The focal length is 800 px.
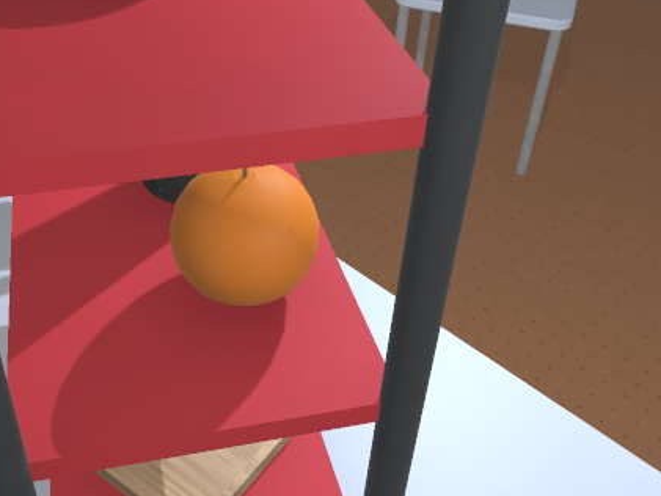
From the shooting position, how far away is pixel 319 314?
1.427 ft

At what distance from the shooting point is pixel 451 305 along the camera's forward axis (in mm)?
1877

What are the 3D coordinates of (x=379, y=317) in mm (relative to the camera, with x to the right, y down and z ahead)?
(39, 57, 682)

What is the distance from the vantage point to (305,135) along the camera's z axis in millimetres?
280

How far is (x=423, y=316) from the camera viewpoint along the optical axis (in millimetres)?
345

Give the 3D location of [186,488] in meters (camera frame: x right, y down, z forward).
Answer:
(-0.094, 0.156, 0.526)

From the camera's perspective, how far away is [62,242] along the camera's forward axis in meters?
0.463

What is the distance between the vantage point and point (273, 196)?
396mm

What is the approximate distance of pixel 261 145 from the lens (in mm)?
277

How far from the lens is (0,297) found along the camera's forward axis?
0.663 metres

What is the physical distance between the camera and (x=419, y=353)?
36.1cm
